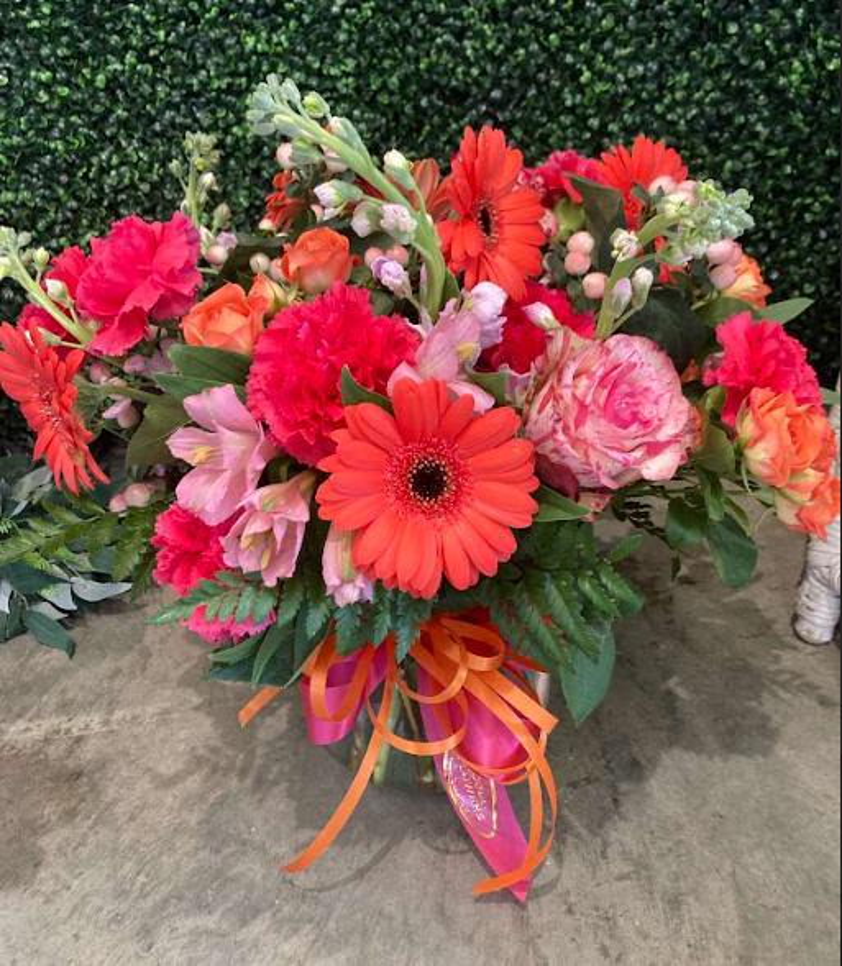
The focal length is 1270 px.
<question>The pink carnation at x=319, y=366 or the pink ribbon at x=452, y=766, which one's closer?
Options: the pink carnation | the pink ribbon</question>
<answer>the pink carnation</answer>
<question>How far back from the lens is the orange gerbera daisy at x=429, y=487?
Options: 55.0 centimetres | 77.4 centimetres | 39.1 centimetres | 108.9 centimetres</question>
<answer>55.0 centimetres</answer>
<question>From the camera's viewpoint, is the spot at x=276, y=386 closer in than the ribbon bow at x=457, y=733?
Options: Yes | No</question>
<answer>Yes</answer>
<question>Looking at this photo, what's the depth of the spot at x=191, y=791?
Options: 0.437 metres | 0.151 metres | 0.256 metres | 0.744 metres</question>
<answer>0.744 metres</answer>
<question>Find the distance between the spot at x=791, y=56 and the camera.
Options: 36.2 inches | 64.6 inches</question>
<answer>36.2 inches</answer>
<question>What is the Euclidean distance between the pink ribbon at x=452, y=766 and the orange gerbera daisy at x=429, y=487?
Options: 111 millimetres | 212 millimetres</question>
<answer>212 millimetres</answer>
